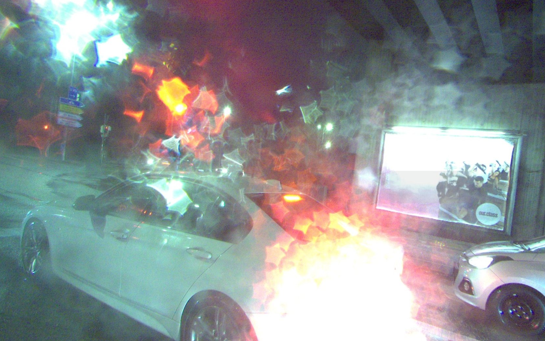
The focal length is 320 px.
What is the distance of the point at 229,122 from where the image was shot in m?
77.2

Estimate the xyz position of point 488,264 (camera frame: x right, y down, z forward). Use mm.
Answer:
(2851, 1196, 4118)

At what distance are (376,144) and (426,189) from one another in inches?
85.9

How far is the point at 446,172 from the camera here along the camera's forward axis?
9.68 meters

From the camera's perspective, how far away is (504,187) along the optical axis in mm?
8840

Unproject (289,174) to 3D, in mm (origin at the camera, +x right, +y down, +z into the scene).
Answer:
(961, 196, 17477)

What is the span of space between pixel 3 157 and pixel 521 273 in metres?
27.9

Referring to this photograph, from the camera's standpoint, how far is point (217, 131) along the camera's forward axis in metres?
69.5

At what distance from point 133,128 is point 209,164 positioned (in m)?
24.3

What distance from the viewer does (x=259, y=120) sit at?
2996 cm

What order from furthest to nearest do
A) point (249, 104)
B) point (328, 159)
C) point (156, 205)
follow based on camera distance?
point (249, 104)
point (328, 159)
point (156, 205)

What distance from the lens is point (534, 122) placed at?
342 inches

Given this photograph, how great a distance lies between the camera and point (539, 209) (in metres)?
8.52

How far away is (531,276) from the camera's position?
3.75m

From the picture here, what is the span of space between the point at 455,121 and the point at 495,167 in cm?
171

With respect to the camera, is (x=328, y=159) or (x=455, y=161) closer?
(x=455, y=161)

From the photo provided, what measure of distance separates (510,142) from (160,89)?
210ft

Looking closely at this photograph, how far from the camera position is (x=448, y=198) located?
9.58 metres

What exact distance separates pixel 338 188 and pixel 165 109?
173 ft

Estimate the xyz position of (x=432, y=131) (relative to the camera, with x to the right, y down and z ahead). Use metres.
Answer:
(5.04, -1.19, 10.01)

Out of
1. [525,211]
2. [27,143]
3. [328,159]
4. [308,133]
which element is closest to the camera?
[525,211]

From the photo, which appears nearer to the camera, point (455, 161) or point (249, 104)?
point (455, 161)

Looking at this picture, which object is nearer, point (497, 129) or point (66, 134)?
point (497, 129)
